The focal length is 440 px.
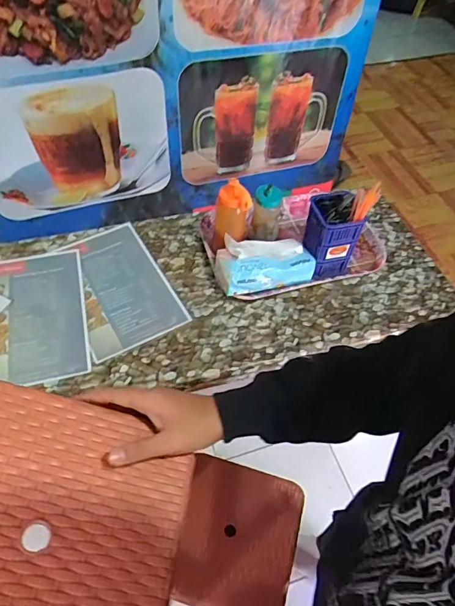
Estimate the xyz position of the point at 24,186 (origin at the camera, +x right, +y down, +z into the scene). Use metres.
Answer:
(-0.621, -0.356, 1.339)

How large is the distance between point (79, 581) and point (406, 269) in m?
0.929

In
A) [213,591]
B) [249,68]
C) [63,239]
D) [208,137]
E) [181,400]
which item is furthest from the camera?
[208,137]

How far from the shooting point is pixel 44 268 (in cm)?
99.7

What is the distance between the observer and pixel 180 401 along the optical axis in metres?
0.502

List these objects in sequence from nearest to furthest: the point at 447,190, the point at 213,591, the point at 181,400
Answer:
the point at 181,400 → the point at 213,591 → the point at 447,190

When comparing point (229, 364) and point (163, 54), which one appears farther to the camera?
point (163, 54)

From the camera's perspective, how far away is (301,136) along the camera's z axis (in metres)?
1.614

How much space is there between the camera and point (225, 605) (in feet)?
2.810

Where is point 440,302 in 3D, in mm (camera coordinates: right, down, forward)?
(483, -1, 994)

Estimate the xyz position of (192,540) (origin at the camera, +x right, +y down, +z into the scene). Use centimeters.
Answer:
(-7.3, 49.2, 90.6)

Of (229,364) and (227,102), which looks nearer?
(229,364)

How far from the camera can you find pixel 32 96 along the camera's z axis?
1.136 metres

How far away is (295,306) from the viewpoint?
0.982 meters

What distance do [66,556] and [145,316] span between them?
0.576 m

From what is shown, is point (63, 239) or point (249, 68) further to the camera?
point (249, 68)

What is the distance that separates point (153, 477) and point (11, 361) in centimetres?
52.3

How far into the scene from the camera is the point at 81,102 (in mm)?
1203

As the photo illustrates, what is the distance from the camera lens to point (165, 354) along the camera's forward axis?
0.891m

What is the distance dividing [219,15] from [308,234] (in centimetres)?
71.5

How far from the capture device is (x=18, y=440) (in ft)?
1.487

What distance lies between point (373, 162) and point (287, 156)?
1.225 m

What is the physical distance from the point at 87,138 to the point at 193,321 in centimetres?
70.7
